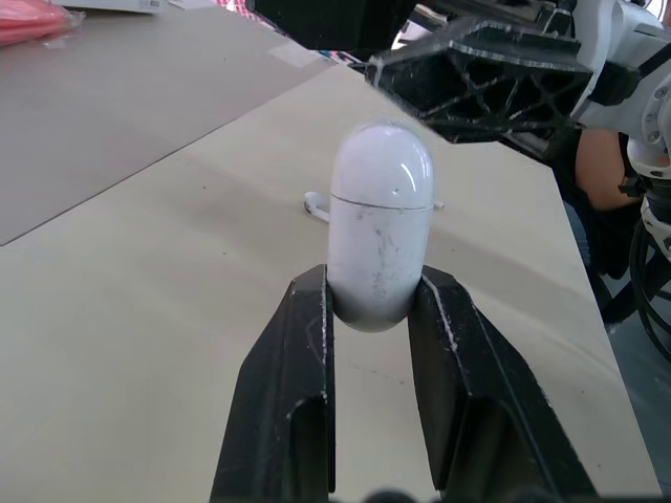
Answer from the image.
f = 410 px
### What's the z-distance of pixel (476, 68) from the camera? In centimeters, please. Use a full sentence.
Pixel (476, 68) is at a depth of 9.4 centimeters.

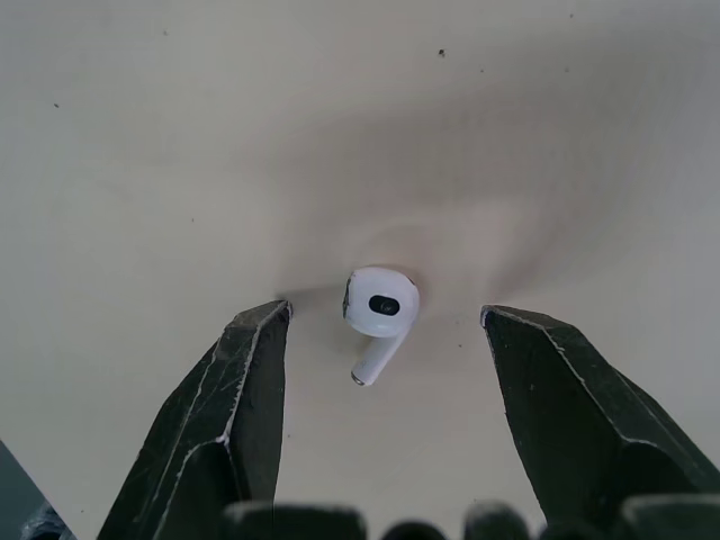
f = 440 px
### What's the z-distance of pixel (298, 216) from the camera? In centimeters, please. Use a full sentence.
Pixel (298, 216) is at a depth of 9.9 centimeters.

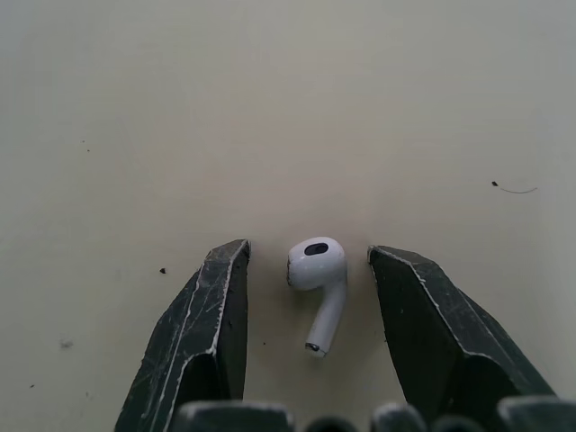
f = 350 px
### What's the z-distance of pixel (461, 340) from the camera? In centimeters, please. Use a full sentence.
Pixel (461, 340) is at a depth of 6.1 centimeters.

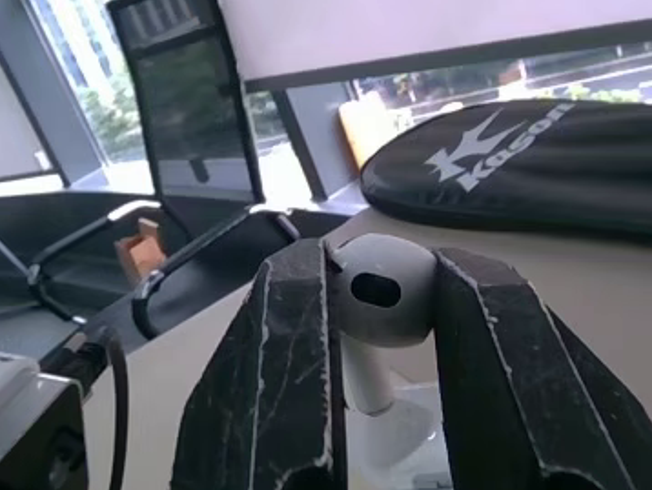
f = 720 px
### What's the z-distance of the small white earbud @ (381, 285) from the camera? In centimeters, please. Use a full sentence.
The small white earbud @ (381, 285) is at a depth of 9.7 centimeters.

